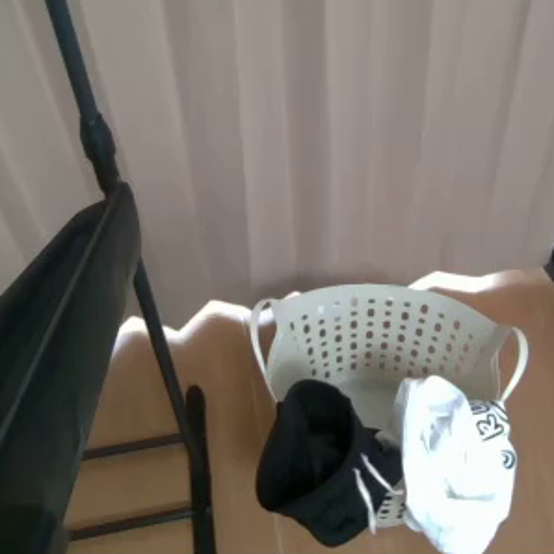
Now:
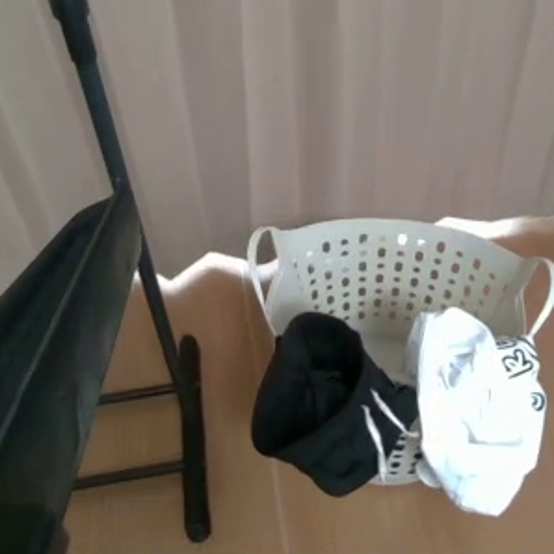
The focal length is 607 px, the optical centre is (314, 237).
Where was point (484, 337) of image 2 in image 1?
[460, 403]
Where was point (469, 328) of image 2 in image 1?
[447, 393]
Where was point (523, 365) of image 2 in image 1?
[495, 428]
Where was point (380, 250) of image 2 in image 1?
[369, 310]
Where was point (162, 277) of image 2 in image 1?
[168, 328]
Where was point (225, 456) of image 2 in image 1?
[231, 504]
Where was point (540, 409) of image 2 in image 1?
[510, 467]
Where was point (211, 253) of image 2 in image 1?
[213, 301]
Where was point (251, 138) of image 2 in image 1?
[250, 205]
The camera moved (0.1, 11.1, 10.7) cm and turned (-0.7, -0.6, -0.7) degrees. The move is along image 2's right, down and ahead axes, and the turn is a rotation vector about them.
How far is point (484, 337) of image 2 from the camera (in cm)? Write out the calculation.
Same point in image 1: (460, 403)
Lens distortion: small
Without the rotation = (460, 403) rotated by (0.7, 0.6, 0.7) degrees = (464, 397)
Shift in y = 397 − 337 = 60 px
Pixels from centre = 397 − 237 = 160 px
Depth = (focal length × move down − pixels from centre × move ahead) ÷ shift = (607 × 11.1 − 160 × 10.7) ÷ 60 = (6737.7 − 1712) ÷ 60 = 5025.7 ÷ 60 = 83.8 cm
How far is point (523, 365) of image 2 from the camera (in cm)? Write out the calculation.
Same point in image 1: (495, 428)
Lens distortion: small
Without the rotation = (495, 428) rotated by (0.7, 0.6, 0.7) degrees = (499, 423)
Shift in y = 423 − 365 = 58 px
Pixels from centre = 423 − 237 = 186 px
Depth = (focal length × move down − pixels from centre × move ahead) ÷ shift = (607 × 11.1 − 186 × 10.7) ÷ 58 = (6737.7 − 1990.2) ÷ 58 = 4747.5 ÷ 58 = 81.9 cm
